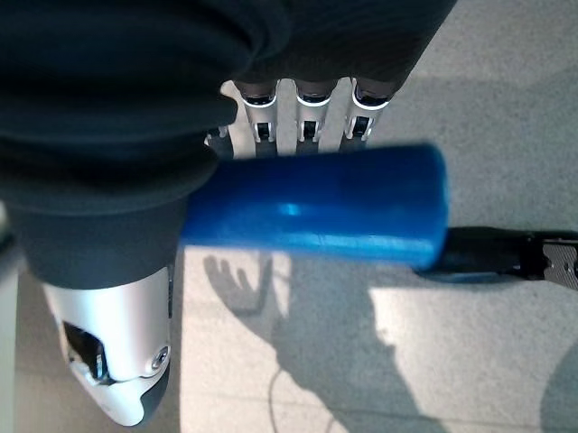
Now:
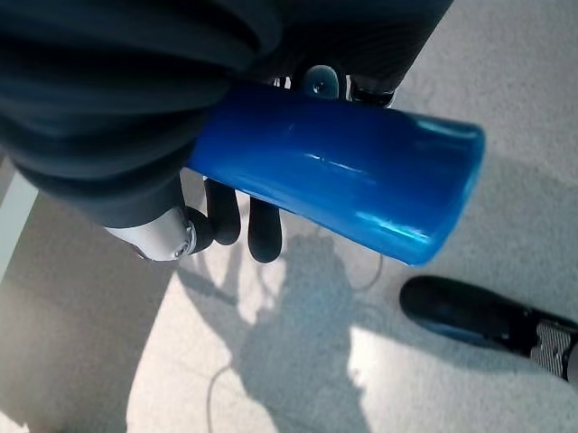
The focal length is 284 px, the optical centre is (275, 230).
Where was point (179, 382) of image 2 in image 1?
[225, 412]
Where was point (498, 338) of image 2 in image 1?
[511, 271]
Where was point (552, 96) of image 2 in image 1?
[489, 22]
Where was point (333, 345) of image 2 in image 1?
[360, 326]
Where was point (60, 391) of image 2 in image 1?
out of view
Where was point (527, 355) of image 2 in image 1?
[542, 277]
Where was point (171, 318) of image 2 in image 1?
[196, 355]
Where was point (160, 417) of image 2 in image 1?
out of view
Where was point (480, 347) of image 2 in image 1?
[496, 282]
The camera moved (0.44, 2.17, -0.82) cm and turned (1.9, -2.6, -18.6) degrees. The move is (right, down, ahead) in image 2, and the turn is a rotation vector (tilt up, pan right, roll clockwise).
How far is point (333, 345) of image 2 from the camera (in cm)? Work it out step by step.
In image 1: (360, 326)
Lens distortion: small
Corrected for the turn = (360, 326) rotated by (-1.9, 2.6, 18.6) degrees = (338, 363)
Disparity in y = 363 − 345 = 18 px
Pixels from centre = 363 − 230 = 133 px
Depth = (focal length × move down − pixels from centre × move ahead) ÷ disparity = (284 × 2.17 − 133 × (-0.82)) ÷ 18 = (616.28 − (-109.06)) ÷ 18 = 725.34 ÷ 18 = 40.3 cm
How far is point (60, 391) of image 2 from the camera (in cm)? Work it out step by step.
In image 1: out of view, so can't triangulate
Depth by eye ≈ 47.1 cm
